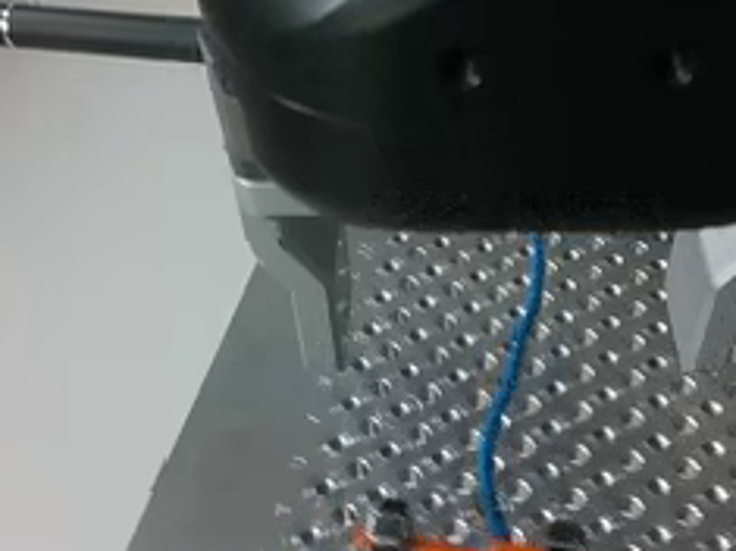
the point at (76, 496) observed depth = 117.7 cm
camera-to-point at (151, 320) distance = 139.6 cm
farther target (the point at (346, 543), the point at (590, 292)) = The point at (590, 292)
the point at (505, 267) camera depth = 43.1 cm
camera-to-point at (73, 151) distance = 170.6 cm
